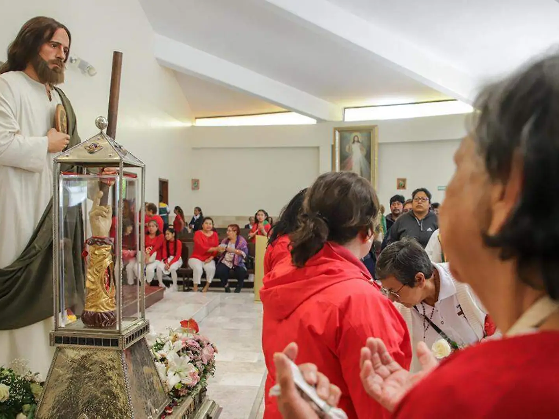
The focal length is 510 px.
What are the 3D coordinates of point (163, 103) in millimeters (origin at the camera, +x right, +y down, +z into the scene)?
(-2592, -2354, 11321)

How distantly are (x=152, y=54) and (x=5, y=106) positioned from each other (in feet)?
28.2

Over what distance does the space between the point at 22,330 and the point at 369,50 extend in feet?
23.4

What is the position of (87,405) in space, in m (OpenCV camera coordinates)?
(-0.76, 0.78, 2.01)

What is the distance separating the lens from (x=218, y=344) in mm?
5208

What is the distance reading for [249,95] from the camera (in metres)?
11.8

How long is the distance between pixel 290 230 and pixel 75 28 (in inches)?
266

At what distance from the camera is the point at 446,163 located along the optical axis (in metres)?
12.5

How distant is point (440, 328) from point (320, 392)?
151cm

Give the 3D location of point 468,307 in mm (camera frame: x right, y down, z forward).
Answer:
(766, 397, 2087)

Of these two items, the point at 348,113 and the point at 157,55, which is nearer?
the point at 157,55

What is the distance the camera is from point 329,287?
4.65 feet

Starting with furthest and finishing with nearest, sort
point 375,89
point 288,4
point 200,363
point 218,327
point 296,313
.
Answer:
point 375,89 > point 288,4 > point 218,327 > point 200,363 > point 296,313

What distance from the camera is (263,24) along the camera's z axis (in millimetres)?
8856

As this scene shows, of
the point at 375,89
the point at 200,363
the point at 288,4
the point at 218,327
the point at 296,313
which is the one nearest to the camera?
the point at 296,313

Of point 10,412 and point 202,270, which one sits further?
point 202,270

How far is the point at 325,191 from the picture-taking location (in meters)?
1.55

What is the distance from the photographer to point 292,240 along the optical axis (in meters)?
1.54

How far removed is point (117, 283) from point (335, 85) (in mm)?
10180

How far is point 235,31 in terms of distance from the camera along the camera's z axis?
9346 mm

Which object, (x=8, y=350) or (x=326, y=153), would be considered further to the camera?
(x=326, y=153)

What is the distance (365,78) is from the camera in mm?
11099

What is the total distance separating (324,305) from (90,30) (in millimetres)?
7957
